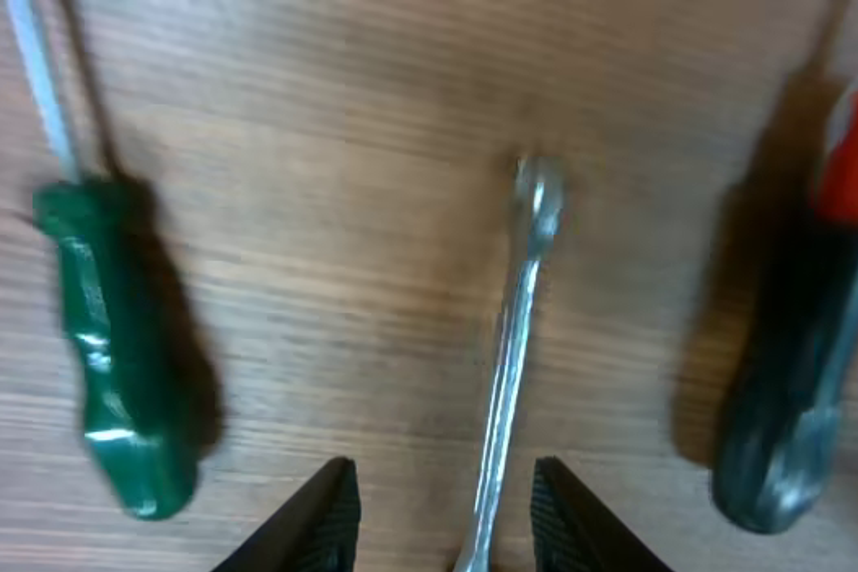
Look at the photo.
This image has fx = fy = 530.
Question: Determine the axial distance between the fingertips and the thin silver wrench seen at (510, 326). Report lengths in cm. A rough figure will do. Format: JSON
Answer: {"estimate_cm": 3}

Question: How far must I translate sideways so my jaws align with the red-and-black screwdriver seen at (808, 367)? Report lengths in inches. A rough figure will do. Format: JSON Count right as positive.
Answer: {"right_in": 3}

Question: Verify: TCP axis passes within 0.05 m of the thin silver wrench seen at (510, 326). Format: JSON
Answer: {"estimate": true}

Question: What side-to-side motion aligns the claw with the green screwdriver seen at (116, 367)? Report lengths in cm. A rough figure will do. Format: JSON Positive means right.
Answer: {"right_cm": -6}

